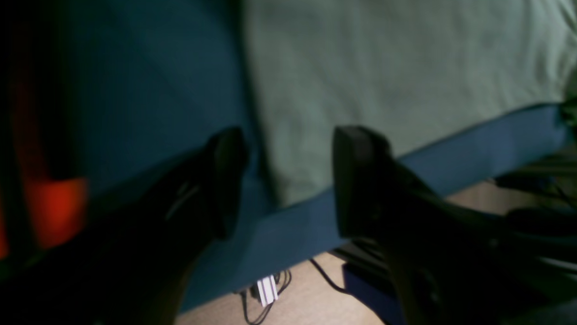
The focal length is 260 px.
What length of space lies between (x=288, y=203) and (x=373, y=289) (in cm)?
28.3

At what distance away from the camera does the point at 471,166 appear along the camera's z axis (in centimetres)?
19.2

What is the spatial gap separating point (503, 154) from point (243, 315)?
91.1cm

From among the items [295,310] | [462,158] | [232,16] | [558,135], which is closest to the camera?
[232,16]

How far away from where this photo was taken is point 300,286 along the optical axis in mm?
985

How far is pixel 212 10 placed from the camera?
103 mm

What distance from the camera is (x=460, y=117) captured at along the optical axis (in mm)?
177

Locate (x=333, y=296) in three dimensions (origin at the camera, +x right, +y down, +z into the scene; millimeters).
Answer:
(184, 548, 1061)

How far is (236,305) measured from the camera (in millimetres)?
870

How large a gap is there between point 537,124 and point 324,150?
24.2cm

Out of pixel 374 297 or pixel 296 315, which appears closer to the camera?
pixel 374 297

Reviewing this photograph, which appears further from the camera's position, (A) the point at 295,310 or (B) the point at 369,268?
(A) the point at 295,310

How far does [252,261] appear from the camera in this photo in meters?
0.118

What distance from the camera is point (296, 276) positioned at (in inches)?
38.52

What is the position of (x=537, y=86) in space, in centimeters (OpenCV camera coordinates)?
(22.2, -6.8, 22.5)

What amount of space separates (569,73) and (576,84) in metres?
0.018

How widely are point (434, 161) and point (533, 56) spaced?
155mm

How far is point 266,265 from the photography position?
121mm

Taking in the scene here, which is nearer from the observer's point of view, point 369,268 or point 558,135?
point 558,135

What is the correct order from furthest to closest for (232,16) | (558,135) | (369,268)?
(369,268), (558,135), (232,16)

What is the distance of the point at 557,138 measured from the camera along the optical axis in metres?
0.257

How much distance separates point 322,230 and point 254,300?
0.886 meters

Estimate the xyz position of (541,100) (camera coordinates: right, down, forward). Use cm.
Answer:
(23.2, -5.7, 23.1)
